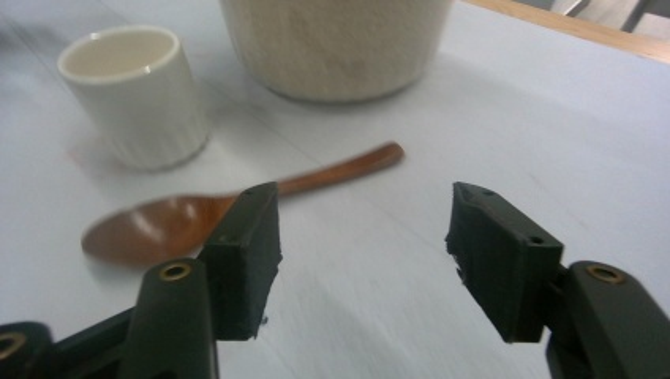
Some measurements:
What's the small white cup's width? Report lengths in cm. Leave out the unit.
5.8
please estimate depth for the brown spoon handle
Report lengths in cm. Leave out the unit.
22.0
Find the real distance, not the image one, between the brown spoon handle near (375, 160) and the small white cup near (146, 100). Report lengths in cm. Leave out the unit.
13.6
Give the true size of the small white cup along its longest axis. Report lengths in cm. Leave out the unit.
8.6
